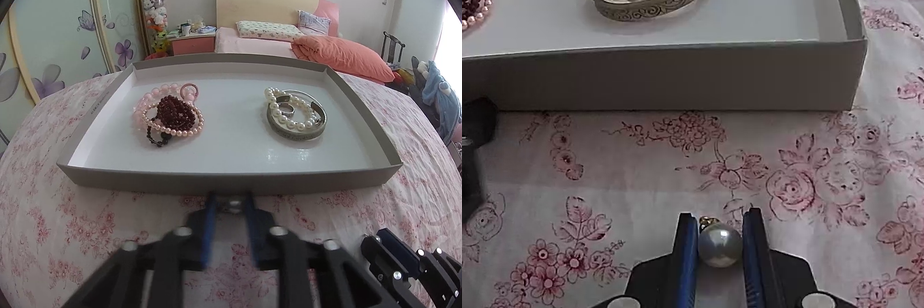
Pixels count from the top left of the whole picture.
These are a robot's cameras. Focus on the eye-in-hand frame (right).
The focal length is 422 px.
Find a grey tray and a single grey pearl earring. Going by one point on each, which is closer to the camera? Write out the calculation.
Grey tray: pixel (584, 80), depth: about 14.6 cm
Single grey pearl earring: pixel (719, 247), depth: about 11.7 cm
Comparison: 11.7 < 14.6
Closer: single grey pearl earring
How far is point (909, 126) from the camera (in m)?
0.15
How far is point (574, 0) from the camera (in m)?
0.22
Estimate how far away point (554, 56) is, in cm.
13.6
